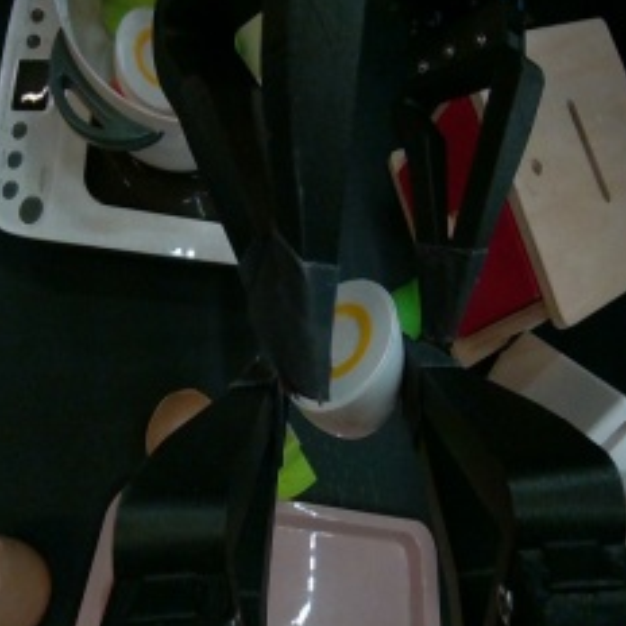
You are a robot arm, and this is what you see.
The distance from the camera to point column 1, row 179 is 253 millimeters.
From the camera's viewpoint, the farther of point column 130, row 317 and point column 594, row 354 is point column 594, row 354.
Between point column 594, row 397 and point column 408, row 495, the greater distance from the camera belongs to point column 408, row 495.
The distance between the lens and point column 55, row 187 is 256 millimeters.
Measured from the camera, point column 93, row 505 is 239 millimeters away.
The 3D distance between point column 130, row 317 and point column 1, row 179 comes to 95 millimeters.
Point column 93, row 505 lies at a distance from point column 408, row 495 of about 201 millimeters.
